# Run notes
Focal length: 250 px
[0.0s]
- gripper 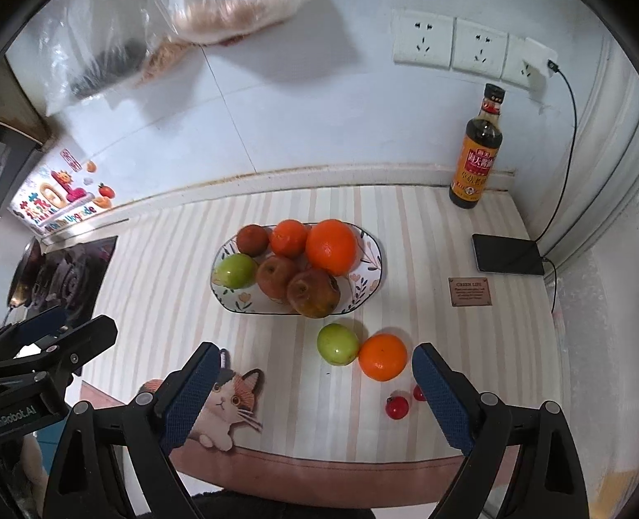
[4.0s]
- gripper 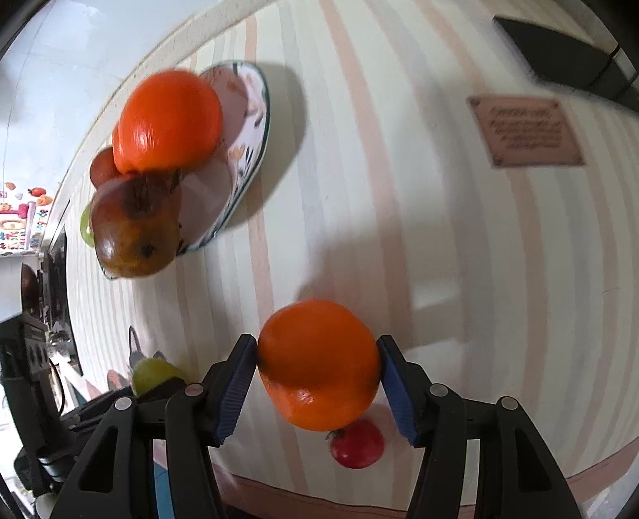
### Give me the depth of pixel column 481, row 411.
Approximately 0.061 m

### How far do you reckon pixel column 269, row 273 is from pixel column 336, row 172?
Approximately 0.072 m

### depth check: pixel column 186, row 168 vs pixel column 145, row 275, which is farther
Pixel column 186, row 168

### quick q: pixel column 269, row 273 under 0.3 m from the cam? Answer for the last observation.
Yes

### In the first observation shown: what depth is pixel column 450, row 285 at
Approximately 0.361 m

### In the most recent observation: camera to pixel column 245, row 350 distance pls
Approximately 0.097 m

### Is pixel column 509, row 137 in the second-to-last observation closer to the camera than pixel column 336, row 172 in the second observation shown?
No

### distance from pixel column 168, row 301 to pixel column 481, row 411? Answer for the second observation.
Approximately 0.232 m

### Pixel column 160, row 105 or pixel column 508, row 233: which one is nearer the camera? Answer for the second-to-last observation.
Pixel column 160, row 105

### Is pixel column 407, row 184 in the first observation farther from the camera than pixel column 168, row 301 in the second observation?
Yes

